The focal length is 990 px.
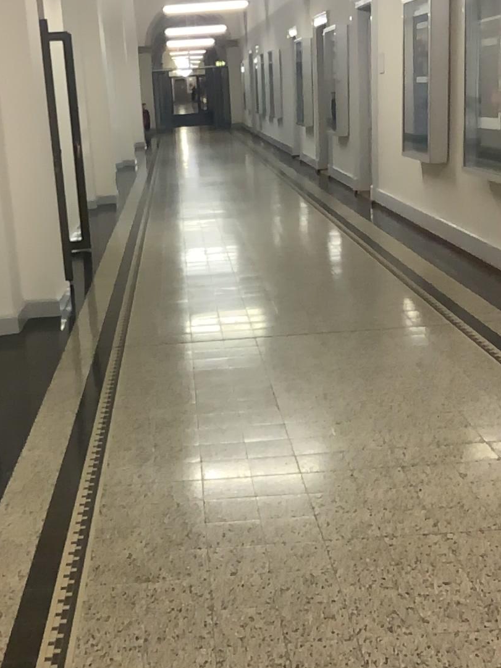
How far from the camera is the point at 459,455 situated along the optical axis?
4.08 metres

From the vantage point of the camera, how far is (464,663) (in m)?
2.67

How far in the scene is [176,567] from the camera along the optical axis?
10.7 ft

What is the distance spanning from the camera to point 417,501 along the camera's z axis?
366cm

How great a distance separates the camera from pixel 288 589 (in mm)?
3076

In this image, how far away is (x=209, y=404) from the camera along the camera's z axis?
15.9ft
